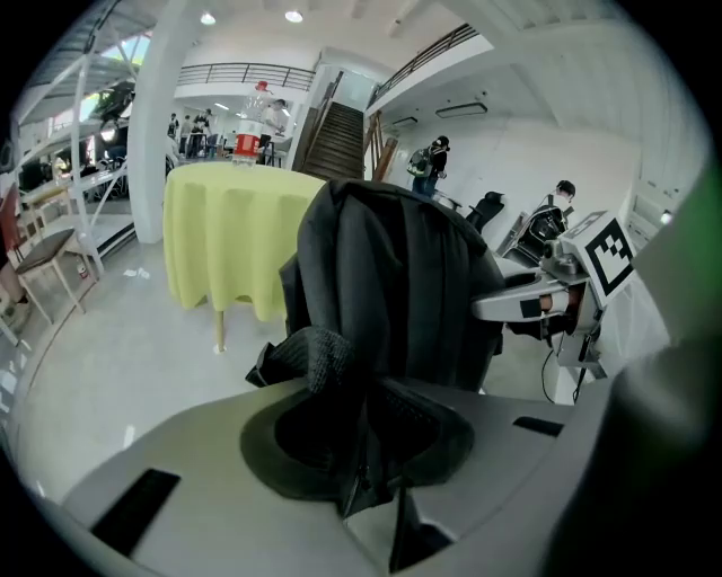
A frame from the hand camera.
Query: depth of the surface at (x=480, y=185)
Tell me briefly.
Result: 6.8 feet.
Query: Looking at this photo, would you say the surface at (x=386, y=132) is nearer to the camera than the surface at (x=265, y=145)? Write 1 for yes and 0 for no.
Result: 0
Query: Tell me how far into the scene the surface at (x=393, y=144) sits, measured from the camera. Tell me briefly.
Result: Close to 7.6 feet.
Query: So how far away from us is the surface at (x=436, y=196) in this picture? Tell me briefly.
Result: 8.2 feet or so.
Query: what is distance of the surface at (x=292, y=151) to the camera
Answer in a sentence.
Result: I'd estimate 7.2 feet.
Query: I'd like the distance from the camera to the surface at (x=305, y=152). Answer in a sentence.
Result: That's 7.5 feet.
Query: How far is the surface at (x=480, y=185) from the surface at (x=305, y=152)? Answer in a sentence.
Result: I'd say 9.3 feet.
